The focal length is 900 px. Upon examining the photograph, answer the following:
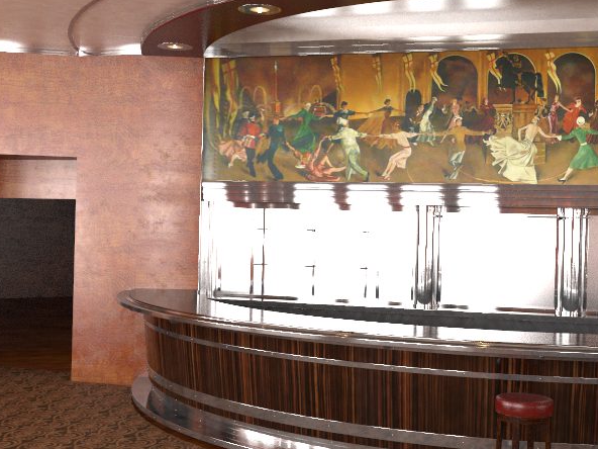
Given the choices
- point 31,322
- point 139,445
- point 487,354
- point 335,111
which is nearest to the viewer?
point 487,354

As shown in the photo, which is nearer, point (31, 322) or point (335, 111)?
point (335, 111)

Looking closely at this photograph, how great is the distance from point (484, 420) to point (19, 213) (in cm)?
1632

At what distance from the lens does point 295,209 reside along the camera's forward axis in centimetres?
962

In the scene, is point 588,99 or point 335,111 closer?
point 588,99

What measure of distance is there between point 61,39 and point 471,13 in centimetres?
414

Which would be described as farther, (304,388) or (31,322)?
(31,322)

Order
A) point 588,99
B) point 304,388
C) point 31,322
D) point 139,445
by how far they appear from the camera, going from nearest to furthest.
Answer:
point 304,388, point 139,445, point 588,99, point 31,322

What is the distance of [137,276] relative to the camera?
960cm

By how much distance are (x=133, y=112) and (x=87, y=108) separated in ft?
1.84

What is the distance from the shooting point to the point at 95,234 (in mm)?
9735

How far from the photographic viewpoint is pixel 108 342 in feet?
31.8

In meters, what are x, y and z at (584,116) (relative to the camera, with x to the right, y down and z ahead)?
(2.74, -1.03, 8.62)

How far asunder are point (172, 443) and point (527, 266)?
3987 mm

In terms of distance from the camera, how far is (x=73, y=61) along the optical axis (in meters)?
9.79

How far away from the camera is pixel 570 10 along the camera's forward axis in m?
8.28

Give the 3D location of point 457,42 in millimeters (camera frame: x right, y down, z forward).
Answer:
(1566, -1797, 8889)

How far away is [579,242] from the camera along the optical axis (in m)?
8.64

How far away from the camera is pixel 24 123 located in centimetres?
970

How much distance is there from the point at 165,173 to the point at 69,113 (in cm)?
127

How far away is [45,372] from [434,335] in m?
5.77

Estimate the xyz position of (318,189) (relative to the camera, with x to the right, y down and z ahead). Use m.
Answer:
(0.20, -0.36, 9.31)

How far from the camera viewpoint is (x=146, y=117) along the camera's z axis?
31.5 ft
